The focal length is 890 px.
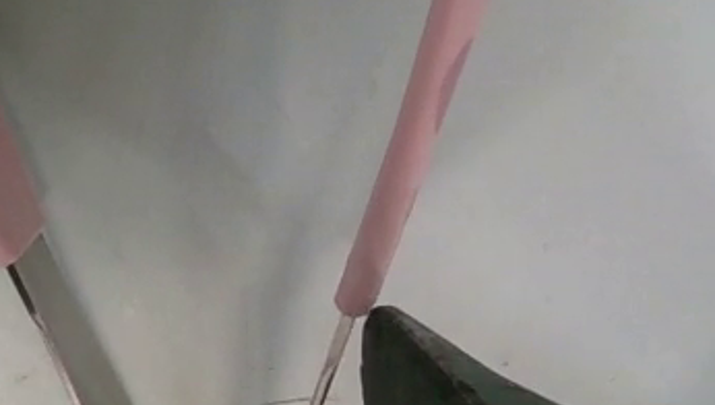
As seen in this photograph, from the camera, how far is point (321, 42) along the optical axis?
15.4 cm

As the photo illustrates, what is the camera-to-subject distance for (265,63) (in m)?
0.153

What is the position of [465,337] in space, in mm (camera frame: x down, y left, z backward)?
(27, -21, -184)

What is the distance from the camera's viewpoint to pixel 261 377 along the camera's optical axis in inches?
6.91

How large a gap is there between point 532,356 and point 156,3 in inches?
4.09

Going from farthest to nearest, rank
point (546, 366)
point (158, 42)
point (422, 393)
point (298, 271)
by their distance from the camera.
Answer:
1. point (546, 366)
2. point (298, 271)
3. point (158, 42)
4. point (422, 393)

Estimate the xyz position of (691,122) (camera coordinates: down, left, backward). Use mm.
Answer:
(-15, -60, -179)

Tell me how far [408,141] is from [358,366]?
0.048 metres

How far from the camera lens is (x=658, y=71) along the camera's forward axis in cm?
17.4

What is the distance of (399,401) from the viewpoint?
0.422 ft

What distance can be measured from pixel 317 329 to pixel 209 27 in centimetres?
6.2

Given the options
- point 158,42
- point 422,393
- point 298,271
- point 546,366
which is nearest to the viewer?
point 422,393

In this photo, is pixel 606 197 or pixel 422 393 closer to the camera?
pixel 422 393

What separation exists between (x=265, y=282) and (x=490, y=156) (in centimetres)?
4.7

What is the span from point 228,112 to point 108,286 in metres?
0.039

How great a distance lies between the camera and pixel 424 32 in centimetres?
15.8

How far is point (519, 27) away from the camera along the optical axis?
0.536 feet

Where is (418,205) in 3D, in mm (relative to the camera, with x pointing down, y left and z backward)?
(1, -10, -171)

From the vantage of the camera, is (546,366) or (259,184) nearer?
(259,184)

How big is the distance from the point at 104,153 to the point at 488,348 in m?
0.087

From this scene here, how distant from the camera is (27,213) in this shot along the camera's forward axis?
15.0 centimetres

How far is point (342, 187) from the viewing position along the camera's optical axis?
0.542 ft

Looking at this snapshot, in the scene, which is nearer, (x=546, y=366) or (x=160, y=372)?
(x=160, y=372)
